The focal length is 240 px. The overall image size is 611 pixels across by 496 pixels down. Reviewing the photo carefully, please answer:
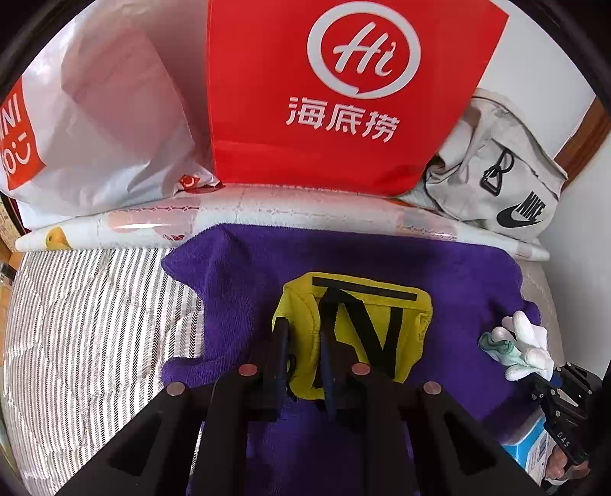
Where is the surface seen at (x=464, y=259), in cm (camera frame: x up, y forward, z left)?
(0.8, 21.0, -17.7)

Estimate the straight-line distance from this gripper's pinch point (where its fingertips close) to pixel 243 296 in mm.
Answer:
41

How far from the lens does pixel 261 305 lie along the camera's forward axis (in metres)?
0.15

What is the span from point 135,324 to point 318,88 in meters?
0.23

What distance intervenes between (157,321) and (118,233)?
0.08 metres

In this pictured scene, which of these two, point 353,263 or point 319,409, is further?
point 353,263

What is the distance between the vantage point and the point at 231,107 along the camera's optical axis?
15.0 centimetres

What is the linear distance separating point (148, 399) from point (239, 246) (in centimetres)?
13.3

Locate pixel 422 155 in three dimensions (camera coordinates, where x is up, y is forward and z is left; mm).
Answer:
(114, 200, -124)

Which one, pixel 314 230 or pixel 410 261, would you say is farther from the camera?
pixel 410 261

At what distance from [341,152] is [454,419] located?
21.2 cm

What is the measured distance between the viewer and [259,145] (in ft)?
0.62

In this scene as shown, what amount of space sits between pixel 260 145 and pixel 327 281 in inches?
5.51

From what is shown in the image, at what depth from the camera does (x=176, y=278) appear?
151 millimetres

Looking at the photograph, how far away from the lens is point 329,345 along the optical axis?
0.299ft

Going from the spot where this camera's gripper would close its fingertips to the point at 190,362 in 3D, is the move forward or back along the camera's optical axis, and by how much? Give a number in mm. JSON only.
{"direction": "back", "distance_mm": 19}

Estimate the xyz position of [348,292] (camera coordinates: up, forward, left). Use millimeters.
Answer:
(-14, 127, -26)

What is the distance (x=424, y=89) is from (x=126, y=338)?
31.1 cm

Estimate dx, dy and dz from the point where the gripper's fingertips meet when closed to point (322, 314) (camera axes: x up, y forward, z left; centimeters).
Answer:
(1.0, -1.3, -1.1)

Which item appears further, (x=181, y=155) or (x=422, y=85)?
(x=181, y=155)

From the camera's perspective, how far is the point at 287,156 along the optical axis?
0.20 metres

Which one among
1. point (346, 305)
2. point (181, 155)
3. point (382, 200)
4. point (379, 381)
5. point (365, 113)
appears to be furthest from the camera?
point (382, 200)

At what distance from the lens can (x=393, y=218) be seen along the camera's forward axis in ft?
0.64

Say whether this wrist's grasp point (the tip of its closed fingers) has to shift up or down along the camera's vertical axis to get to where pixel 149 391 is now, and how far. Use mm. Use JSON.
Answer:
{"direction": "down", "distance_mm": 56}

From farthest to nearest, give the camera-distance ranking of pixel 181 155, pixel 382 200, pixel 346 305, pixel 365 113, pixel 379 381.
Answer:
pixel 382 200 > pixel 181 155 > pixel 365 113 > pixel 346 305 > pixel 379 381

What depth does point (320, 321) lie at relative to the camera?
11.2cm

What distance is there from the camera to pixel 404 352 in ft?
0.41
